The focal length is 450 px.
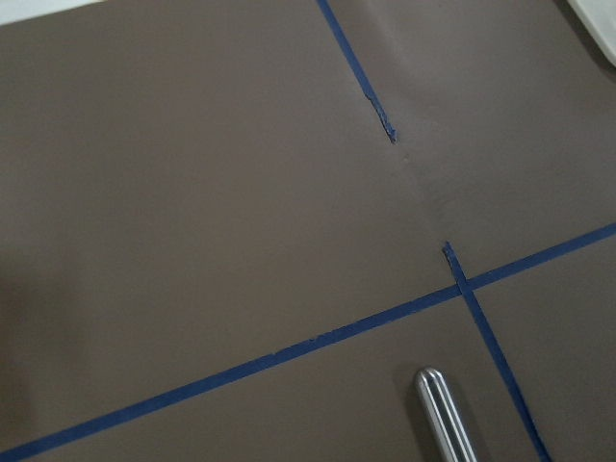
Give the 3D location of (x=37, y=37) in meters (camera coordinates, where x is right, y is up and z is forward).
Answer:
(-0.264, 0.192, 0.434)

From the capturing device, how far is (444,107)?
1.422 feet

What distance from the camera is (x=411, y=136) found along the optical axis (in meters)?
0.420

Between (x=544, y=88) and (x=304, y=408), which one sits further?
(x=544, y=88)

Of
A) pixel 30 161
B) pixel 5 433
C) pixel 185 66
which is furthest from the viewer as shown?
pixel 185 66

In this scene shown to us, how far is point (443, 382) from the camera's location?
1.138 ft

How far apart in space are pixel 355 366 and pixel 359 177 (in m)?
0.163

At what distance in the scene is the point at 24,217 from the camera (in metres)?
0.373

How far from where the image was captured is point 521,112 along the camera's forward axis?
1.433ft

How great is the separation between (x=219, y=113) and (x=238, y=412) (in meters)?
0.261

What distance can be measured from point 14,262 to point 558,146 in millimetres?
491

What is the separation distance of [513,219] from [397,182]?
107 mm

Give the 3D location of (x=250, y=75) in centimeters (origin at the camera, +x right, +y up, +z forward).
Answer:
(-5.6, 15.3, 43.3)

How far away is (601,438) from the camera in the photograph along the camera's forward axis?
340 mm

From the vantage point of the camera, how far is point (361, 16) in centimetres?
46.5

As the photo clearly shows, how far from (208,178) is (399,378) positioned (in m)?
0.231

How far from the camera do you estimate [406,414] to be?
1.112ft

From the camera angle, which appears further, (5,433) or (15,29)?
(15,29)

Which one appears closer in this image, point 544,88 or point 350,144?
point 350,144

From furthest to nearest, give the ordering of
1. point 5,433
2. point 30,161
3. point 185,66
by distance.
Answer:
point 185,66
point 30,161
point 5,433

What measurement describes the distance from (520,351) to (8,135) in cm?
47.5

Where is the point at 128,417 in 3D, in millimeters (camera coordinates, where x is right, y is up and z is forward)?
(-132, -135, 327)

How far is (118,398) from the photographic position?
33.1cm
